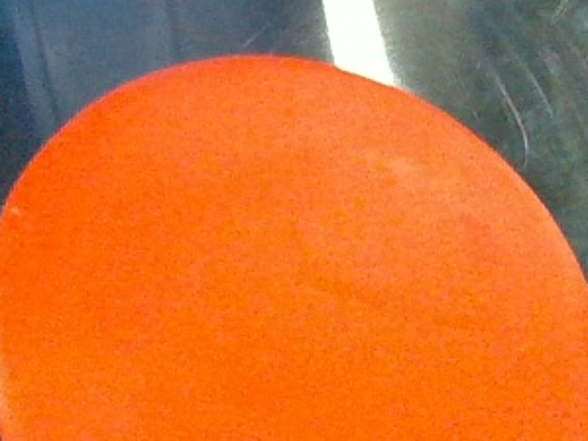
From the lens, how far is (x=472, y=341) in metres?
0.07

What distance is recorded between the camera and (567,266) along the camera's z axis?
73 millimetres

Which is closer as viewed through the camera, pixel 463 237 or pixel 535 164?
pixel 463 237

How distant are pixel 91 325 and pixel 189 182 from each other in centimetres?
1.4

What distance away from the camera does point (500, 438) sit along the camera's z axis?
65 mm

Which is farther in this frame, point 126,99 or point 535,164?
point 535,164

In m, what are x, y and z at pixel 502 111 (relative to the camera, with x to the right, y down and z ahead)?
(0.046, -0.025, 0.183)

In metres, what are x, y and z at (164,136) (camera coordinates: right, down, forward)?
(-0.011, -0.007, 0.067)

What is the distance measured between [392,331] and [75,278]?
0.03m

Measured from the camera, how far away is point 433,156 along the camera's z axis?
71mm

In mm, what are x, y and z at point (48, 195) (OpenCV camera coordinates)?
(-21, -2, 65)

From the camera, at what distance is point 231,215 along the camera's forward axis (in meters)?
0.07

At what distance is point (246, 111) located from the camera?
0.07 m

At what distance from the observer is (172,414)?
0.196 feet

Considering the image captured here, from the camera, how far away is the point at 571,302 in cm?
7.1

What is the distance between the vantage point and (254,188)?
66 mm
